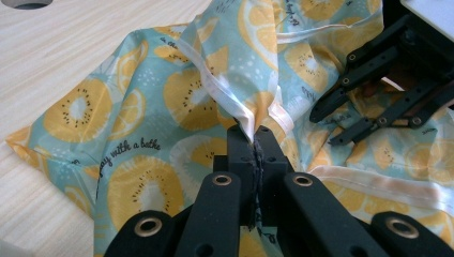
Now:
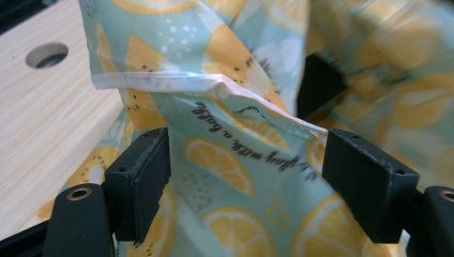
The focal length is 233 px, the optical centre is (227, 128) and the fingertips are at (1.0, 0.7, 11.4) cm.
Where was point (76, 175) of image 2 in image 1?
[56, 106]
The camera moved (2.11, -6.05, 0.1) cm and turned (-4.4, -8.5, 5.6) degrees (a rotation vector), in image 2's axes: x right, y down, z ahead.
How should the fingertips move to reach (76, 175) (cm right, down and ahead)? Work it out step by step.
Match in image 1: (56, 106)
Lens distortion: small
With the camera's turn undone = (56, 106) rotated by (4.4, 8.5, -5.6) degrees = (101, 104)
Disparity in y = 104 − 175 = -71 px
Pixels from centre = 104 − 128 = -24 px
Depth = (focal length × move down − pixels from centre × move ahead) ÷ disparity = (233 × (-6.05) − (-24) × 0.1) ÷ (-71) = (-1409.65 − (-2.4)) ÷ (-71) = -1407.25 ÷ (-71) = 19.8 cm
Right of the camera = (x − centre x) × depth ÷ focal length = (76 − 227) × 19.8 ÷ 233 = -12.8 cm
Down from the camera = (y − centre y) × depth ÷ focal length = (175 − 128) × 19.8 ÷ 233 = 4.0 cm
From the fingertips = (right, down, depth) − fingertips = (-12.8, 4.0, 19.8) − (1.0, 0.7, 11.4) = (-13.8, 3.3, 8.4) cm
Would closing now pinch that exact spot? no
